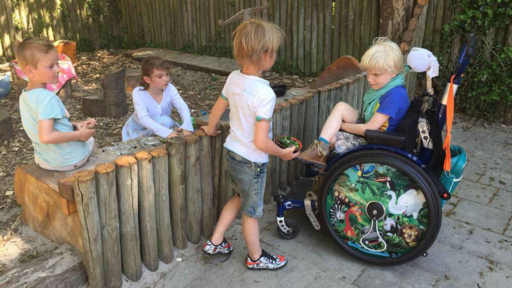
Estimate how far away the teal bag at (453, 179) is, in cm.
268.6
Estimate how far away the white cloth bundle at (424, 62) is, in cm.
263.7
